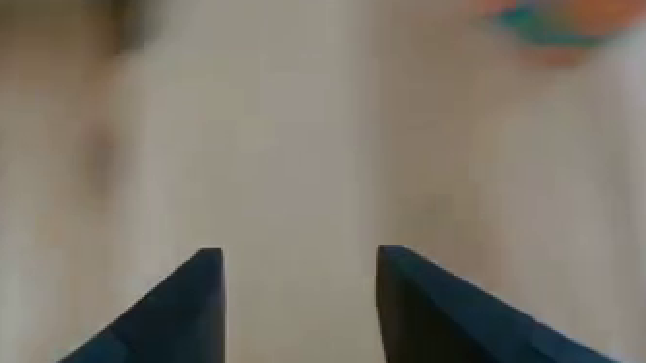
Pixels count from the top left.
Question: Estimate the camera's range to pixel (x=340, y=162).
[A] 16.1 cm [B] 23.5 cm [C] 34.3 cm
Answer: [B]

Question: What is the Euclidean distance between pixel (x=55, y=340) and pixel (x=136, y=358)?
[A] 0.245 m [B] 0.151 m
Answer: [B]

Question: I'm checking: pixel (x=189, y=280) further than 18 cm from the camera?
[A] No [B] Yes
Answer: [A]

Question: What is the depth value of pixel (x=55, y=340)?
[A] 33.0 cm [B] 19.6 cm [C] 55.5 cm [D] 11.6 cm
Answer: [B]

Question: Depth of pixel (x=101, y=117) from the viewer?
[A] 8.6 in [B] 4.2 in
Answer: [A]

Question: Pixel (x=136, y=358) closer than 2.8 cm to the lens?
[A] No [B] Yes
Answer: [A]

